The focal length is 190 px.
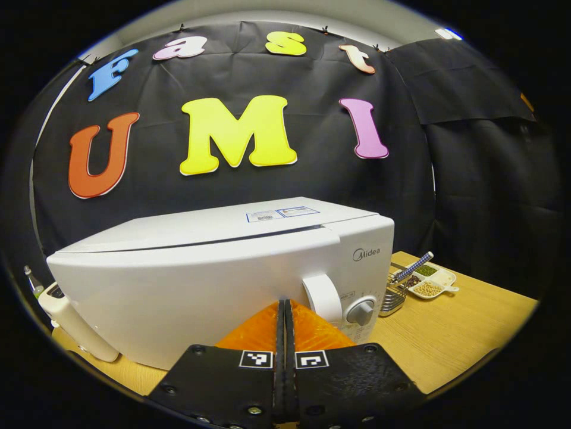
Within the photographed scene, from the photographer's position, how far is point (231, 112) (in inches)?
19.06

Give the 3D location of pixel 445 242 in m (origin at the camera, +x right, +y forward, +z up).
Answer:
(0.749, 0.651, -0.145)

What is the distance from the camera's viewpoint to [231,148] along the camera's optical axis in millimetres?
496

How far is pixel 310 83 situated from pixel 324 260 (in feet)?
2.349

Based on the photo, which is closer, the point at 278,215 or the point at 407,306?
the point at 278,215

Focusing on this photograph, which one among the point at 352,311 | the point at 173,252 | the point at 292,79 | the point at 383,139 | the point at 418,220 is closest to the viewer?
the point at 173,252

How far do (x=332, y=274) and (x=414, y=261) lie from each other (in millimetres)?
486

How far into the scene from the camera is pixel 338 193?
1.917 feet

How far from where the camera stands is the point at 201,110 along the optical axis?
17.79 inches

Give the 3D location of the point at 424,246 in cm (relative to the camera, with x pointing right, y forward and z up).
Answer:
(65.2, 70.8, -17.1)

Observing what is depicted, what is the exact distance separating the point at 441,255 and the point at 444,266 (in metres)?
0.060

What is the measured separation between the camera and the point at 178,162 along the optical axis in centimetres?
44.9

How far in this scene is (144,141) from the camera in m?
0.398

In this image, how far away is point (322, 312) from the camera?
0.390ft

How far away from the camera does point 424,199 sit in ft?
2.241

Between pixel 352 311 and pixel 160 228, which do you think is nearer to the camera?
pixel 352 311

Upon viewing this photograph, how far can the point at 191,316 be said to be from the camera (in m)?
0.121

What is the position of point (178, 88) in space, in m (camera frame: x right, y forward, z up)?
(-0.348, 0.408, 0.462)

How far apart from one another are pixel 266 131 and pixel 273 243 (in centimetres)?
49.6

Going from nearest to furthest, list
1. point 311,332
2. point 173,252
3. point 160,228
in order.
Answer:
point 311,332 → point 173,252 → point 160,228

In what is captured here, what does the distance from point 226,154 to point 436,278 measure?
0.679m

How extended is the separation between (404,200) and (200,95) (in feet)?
2.796

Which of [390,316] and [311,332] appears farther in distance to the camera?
[390,316]
